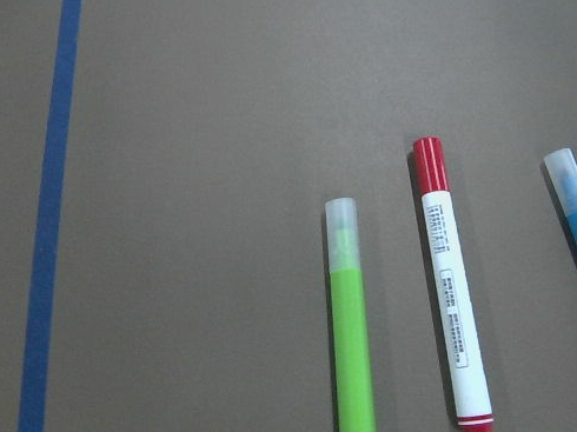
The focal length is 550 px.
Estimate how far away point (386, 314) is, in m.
0.265
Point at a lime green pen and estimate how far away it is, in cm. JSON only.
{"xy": [346, 285], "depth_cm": 25.8}
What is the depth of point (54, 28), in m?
0.302
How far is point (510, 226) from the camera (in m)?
0.293
